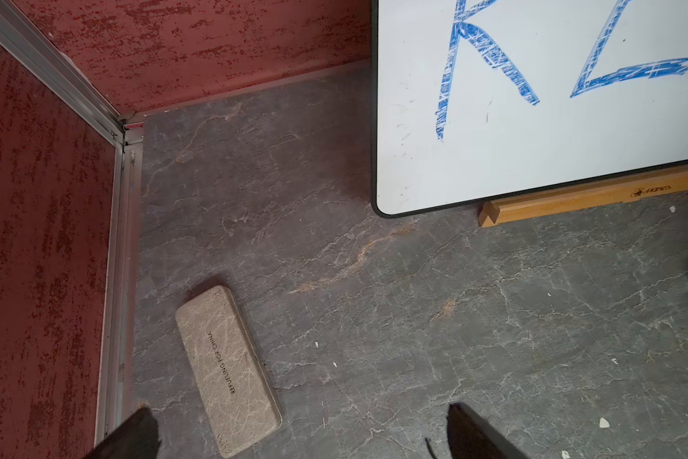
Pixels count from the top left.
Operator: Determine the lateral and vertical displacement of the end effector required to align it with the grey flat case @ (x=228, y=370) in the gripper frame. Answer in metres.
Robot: 0.079 m left, then 0.160 m down
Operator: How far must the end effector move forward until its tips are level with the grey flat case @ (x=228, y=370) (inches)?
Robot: 6.6 in
